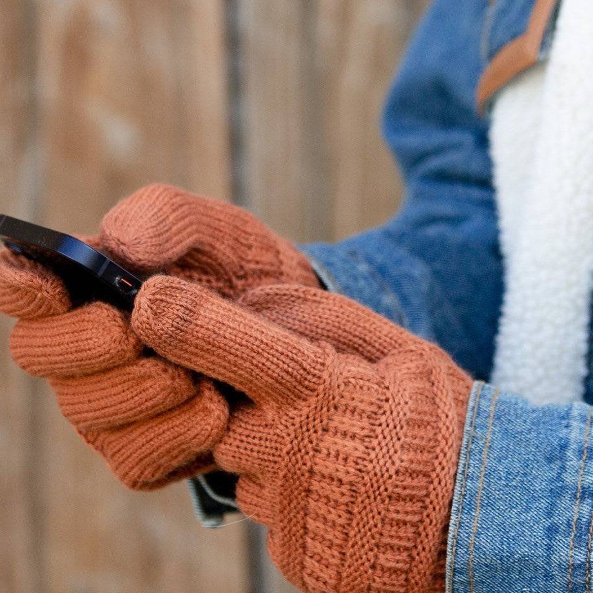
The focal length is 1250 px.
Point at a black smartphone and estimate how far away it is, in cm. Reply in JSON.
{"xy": [69, 262], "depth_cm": 47.4}
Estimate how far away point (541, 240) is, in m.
0.598
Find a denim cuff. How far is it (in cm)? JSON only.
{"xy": [528, 535], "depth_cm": 48.1}
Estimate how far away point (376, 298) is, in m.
0.593
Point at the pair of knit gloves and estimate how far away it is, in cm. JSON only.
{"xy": [287, 413], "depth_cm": 49.0}
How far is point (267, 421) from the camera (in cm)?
49.3
